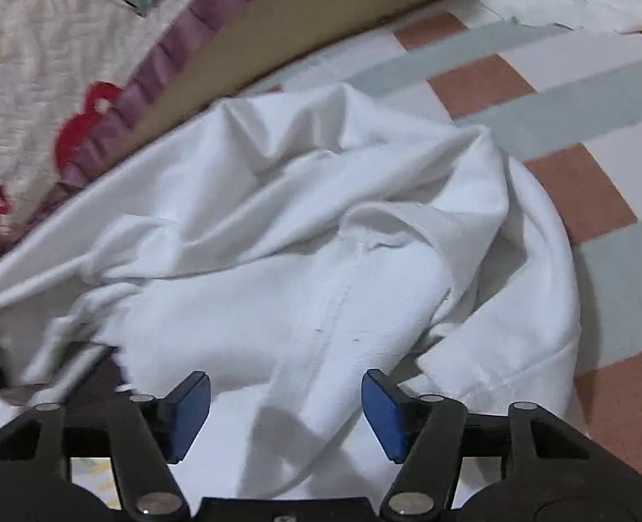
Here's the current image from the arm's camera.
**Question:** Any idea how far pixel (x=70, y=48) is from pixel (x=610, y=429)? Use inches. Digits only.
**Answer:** 24.4

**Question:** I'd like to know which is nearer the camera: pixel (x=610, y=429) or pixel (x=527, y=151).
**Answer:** pixel (x=610, y=429)

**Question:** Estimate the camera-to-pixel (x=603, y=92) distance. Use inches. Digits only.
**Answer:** 9.5

